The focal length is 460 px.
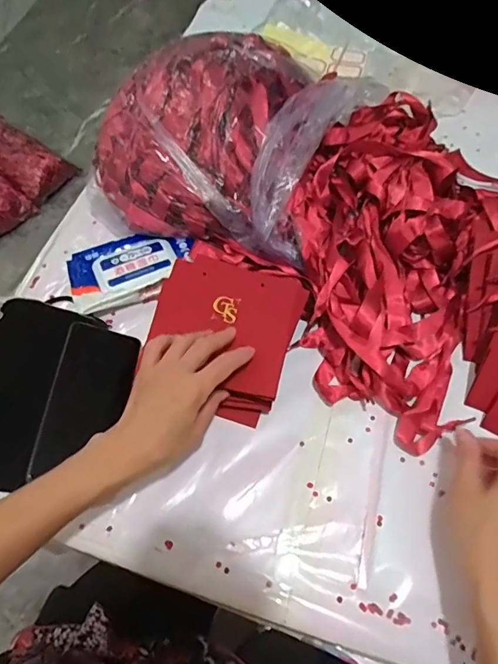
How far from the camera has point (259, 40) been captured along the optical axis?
58.1 centimetres

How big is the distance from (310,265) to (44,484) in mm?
345

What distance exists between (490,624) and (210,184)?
0.479 metres

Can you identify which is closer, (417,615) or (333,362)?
(417,615)

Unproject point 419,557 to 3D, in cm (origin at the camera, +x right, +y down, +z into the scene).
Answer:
(15.9, 21.1, 42.7)

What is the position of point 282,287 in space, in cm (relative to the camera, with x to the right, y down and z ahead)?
(3.6, -4.7, 49.0)

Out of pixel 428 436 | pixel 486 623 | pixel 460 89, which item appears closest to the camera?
pixel 486 623

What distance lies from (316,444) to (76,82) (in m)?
1.915

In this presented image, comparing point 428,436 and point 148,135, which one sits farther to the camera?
point 148,135

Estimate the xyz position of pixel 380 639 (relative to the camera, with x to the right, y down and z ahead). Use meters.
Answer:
(0.114, 0.265, 0.396)

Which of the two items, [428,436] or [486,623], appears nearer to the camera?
[486,623]

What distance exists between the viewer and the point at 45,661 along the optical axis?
419 mm

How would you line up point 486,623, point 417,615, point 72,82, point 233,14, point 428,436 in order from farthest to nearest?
point 72,82, point 233,14, point 428,436, point 417,615, point 486,623

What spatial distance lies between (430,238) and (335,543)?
13.53 inches

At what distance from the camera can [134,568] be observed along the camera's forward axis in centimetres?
42.2

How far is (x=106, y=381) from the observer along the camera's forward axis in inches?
18.71

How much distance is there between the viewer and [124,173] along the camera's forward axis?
1.777 ft

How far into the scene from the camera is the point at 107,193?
563 mm

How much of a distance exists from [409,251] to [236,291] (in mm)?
216

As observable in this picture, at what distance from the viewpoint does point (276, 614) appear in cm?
40.3

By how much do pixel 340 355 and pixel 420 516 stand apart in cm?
17.7

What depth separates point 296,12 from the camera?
2.398ft

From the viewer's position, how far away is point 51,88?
5.787ft
